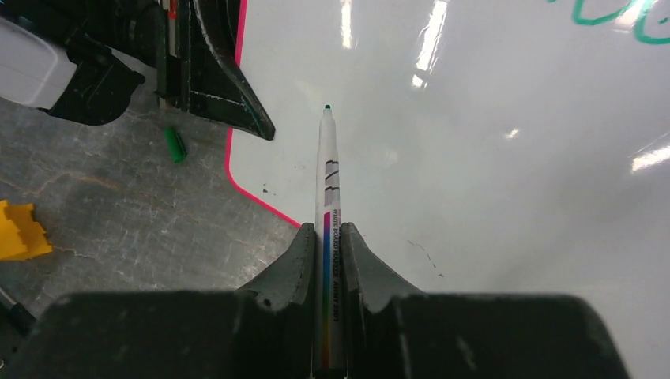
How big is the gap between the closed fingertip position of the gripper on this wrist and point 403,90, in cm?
13.0

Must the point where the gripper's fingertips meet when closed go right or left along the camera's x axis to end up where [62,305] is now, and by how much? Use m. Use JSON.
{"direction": "left", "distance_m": 0.026}

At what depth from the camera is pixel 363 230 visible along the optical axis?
304 mm

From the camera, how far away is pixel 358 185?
28.6 cm

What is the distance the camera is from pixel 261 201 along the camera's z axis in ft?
1.150

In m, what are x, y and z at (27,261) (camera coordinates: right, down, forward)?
(-0.354, 0.082, 0.391)

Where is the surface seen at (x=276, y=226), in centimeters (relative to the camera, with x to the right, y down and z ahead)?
(-6.1, 3.8, 36.5)

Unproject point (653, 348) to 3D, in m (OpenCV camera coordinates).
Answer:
(0.219, 0.108, 0.232)

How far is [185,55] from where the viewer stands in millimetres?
276

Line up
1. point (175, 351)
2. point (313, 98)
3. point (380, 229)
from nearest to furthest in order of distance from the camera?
1. point (175, 351)
2. point (313, 98)
3. point (380, 229)

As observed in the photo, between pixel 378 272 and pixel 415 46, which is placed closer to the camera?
pixel 378 272

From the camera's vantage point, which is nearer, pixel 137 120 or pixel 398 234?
pixel 398 234

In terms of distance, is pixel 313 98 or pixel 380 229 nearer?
pixel 313 98

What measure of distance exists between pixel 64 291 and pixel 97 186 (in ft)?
0.401

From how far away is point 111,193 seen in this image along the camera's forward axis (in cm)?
39.5

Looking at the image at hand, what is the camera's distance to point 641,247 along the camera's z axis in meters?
0.206

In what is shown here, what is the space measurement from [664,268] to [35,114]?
633 millimetres

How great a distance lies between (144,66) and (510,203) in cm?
43.3

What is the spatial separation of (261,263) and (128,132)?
0.754 ft

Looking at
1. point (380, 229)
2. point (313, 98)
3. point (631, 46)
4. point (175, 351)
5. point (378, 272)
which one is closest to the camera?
point (175, 351)

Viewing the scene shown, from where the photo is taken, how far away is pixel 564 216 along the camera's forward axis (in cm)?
21.9

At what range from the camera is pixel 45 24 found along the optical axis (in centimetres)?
25.7

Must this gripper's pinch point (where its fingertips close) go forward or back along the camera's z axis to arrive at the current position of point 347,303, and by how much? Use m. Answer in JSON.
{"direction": "back", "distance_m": 0.052}

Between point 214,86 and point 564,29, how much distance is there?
256 millimetres

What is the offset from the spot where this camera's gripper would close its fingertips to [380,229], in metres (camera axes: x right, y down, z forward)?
(0.042, 0.016, 0.145)

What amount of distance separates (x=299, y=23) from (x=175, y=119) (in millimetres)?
226

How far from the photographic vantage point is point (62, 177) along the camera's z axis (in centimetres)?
40.6
